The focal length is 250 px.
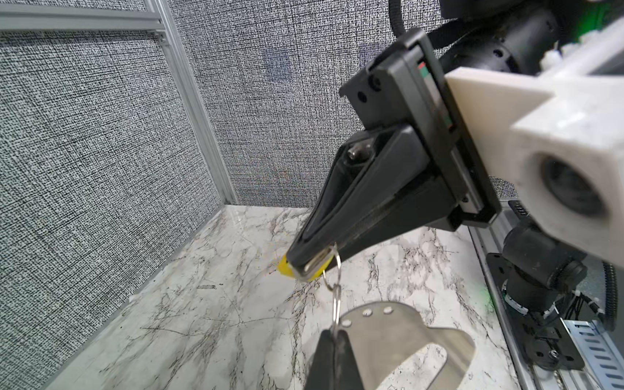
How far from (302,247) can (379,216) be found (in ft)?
0.130

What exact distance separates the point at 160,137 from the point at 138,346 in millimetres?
446

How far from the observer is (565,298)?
36.3 cm

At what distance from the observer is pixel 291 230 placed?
647 mm

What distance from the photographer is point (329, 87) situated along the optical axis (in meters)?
0.610

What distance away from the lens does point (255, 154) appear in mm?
772

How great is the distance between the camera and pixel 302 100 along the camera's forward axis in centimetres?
64.7

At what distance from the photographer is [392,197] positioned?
0.115 metres

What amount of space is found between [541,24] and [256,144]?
0.691 metres

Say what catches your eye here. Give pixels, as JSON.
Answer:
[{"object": "yellow-tagged key", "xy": [287, 270]}, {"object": "keyring", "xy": [338, 266]}]

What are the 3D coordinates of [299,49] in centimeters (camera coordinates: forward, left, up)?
(59.1, 2.6, 31.8)

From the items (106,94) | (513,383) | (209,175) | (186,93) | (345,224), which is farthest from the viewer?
(209,175)

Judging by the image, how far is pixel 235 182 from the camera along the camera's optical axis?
853 mm

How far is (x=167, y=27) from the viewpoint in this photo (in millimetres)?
644

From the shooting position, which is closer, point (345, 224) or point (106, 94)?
point (345, 224)

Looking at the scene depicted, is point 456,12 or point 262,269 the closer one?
point 456,12

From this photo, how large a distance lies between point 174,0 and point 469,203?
0.776 m

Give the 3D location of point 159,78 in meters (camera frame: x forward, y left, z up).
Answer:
(0.653, 0.374, 0.270)
